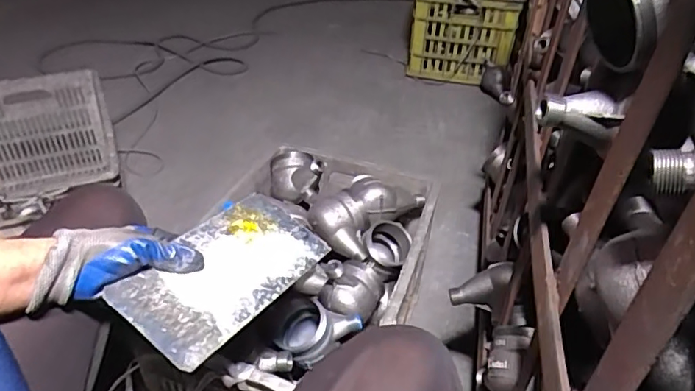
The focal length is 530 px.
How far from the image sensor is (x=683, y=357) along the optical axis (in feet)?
0.98

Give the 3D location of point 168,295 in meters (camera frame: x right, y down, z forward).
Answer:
(-0.170, 0.095, 0.499)

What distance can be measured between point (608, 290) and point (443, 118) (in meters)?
1.29

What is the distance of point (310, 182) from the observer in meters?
0.88

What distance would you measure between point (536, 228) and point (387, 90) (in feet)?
4.43

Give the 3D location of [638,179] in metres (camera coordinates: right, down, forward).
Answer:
(0.208, -0.012, 0.380)

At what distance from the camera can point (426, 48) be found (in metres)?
1.71

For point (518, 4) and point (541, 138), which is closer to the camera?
point (541, 138)

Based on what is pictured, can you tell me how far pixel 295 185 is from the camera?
0.89 metres

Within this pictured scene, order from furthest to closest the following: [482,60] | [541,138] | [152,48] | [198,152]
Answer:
[152,48]
[482,60]
[198,152]
[541,138]

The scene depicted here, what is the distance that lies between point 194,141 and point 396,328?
113.3 cm

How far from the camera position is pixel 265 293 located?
0.55m

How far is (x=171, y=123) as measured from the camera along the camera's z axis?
1.53 meters

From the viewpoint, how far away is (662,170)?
0.27 meters

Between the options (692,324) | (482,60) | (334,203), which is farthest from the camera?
(482,60)

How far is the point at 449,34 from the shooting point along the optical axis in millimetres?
1627

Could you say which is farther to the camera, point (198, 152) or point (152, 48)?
point (152, 48)

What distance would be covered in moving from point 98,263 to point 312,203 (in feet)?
1.43

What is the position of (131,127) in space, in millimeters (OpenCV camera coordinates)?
(-620, -196, 1491)

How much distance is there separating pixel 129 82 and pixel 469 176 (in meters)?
1.12

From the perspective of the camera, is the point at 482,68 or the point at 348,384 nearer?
the point at 348,384

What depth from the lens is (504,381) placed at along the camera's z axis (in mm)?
597

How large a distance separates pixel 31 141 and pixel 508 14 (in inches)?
51.32
